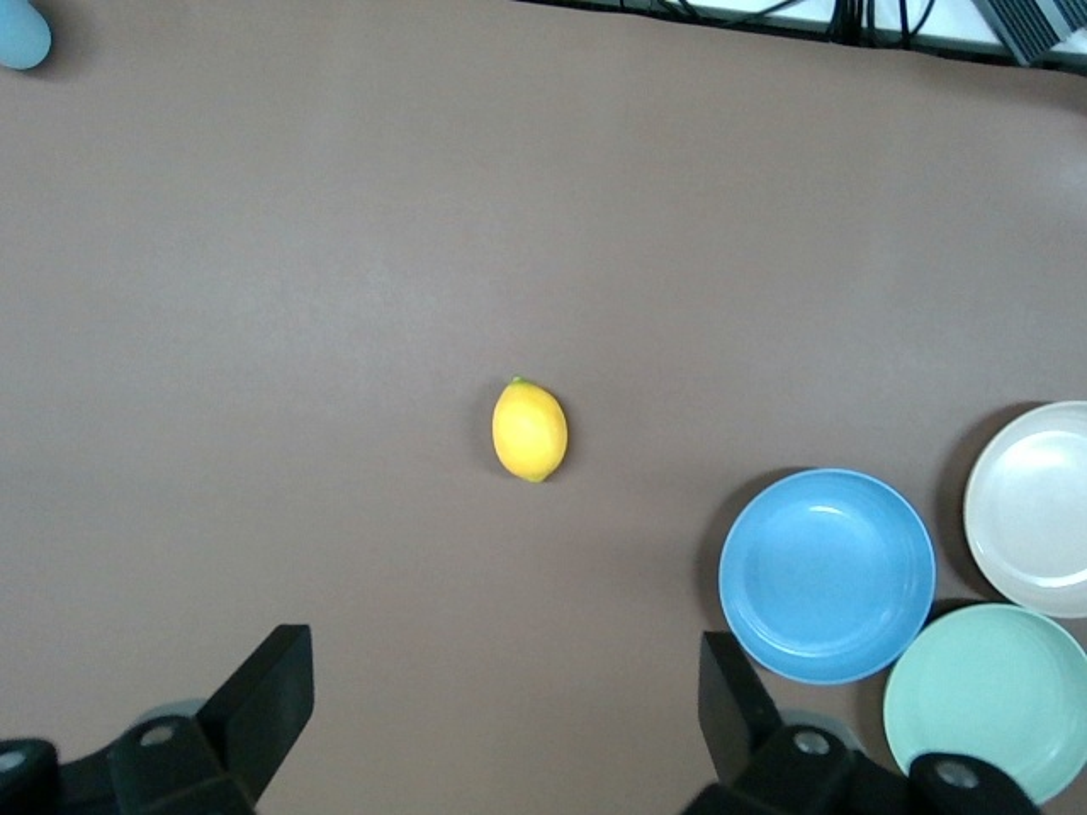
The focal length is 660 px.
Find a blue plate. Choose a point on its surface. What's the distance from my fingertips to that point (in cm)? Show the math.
Where the fingertips would meet: pixel (507, 663), depth ≈ 16.4 cm
Blue plate: pixel (827, 564), depth ≈ 61.1 cm
Ahead = object depth - fingertip depth = 61.1 - 16.4 = 44.7 cm
Right of the fingertips ≈ 27.0 cm
Down from the fingertips ≈ 7.7 cm
Distance = √(ahead² + right² + down²) = √(44.7² + 27.0² + 7.7²) = 52.8 cm
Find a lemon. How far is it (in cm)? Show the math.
Position in the image: (530, 423)
Opposite edges: (509, 470), (548, 393)
Apparent size = √((548 - 509)² + (470 - 393)²) = 86 px
Real size ≈ 7.4 cm
Distance = focal length × real size / apparent size = 660 × 7.4 / 86 = 56.8 cm
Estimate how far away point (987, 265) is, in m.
0.607
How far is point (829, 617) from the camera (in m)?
0.611
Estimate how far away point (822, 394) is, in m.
0.612
